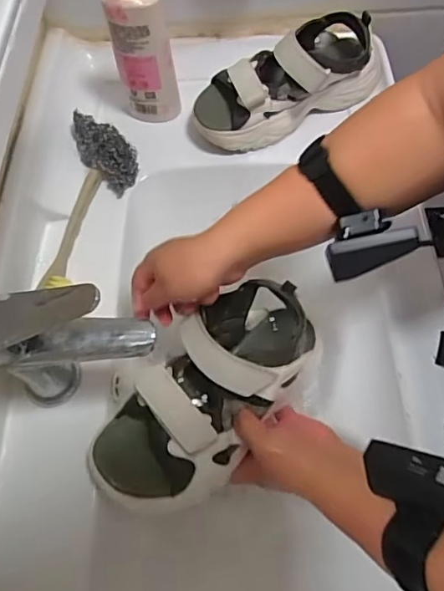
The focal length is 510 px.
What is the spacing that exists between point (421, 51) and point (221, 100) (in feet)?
1.135

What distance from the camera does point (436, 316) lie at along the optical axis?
514 millimetres

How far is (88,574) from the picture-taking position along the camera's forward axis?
503mm

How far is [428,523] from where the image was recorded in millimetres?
369

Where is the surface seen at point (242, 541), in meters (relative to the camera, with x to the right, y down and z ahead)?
(0.022, 0.223, 0.545)

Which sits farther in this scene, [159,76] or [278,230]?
[159,76]

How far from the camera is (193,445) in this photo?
471 mm

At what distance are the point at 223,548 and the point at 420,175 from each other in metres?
0.390

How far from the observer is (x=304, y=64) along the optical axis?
53.3 cm

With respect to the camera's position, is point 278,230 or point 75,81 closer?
point 278,230

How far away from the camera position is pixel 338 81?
0.584 meters

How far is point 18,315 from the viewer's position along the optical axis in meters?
0.387

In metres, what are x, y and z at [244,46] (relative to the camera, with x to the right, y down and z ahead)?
(0.031, -0.348, 0.656)

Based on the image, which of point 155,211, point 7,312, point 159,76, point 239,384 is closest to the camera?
point 7,312

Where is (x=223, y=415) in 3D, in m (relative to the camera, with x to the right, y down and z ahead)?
(0.003, 0.100, 0.491)

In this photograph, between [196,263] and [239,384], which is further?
[239,384]

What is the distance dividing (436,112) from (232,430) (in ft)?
1.065

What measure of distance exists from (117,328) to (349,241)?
195mm

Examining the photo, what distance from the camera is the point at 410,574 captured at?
37.7 cm

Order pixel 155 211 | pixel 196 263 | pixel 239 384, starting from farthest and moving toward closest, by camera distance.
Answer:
pixel 155 211, pixel 239 384, pixel 196 263

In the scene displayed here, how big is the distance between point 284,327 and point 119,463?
20.0 cm

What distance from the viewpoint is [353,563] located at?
0.525 m

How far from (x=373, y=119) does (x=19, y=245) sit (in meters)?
0.404
